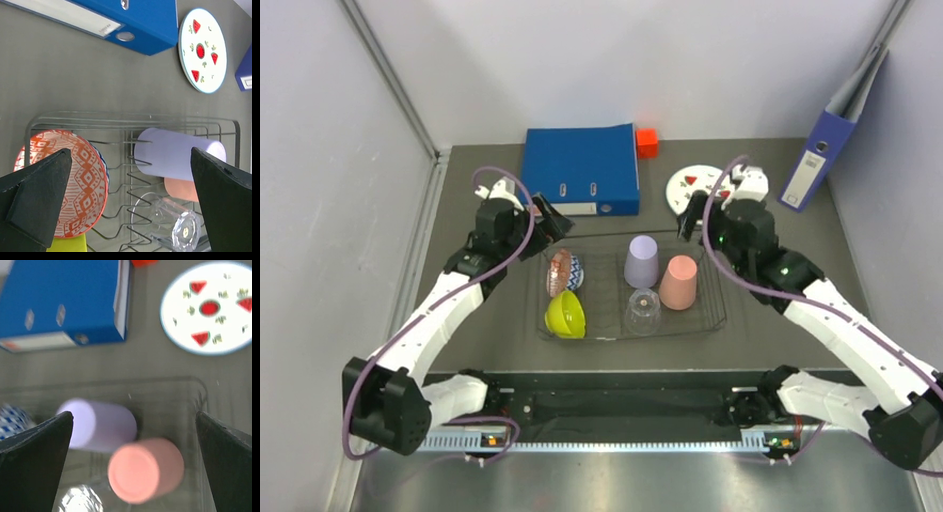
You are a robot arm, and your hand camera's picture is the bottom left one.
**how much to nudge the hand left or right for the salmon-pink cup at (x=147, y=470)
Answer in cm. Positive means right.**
1.3

